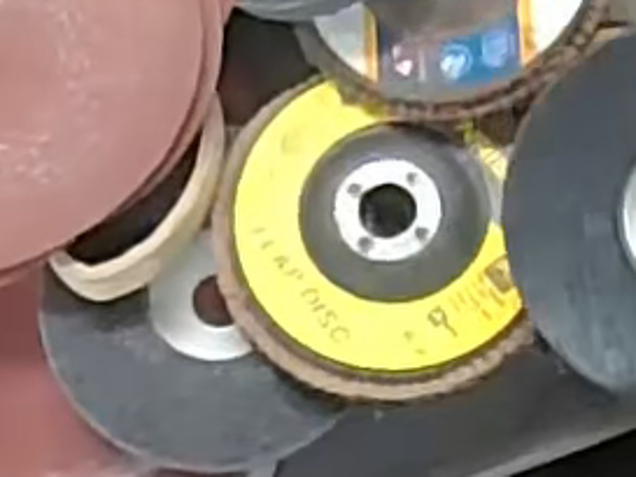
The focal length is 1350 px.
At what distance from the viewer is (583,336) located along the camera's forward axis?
33.9 cm

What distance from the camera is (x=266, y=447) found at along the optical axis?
1.206ft

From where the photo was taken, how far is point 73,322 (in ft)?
1.243

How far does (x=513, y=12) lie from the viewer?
362mm

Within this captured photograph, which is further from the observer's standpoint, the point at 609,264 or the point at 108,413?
the point at 108,413

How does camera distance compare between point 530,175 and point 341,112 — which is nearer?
point 530,175

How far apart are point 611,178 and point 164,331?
0.440 feet

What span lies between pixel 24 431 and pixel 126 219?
2.89 inches

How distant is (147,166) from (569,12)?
4.78 inches

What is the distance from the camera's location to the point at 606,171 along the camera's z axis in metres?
0.332

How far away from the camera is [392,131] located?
15.04 inches

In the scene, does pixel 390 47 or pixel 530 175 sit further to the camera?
pixel 390 47

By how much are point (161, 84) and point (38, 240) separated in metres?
0.055

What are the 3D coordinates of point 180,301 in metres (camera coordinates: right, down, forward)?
(-0.039, 0.018, 0.392)

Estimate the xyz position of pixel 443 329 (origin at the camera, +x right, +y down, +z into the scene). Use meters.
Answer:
(0.033, 0.024, 0.362)

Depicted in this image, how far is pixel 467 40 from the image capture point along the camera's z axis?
36.7 centimetres

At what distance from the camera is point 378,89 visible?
376mm

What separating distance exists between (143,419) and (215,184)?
0.068m

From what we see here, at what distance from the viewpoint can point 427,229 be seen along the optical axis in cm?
36.8

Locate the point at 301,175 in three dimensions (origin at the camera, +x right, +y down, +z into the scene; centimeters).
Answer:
(-0.5, -1.8, 38.0)

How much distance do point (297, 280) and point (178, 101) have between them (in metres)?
0.059
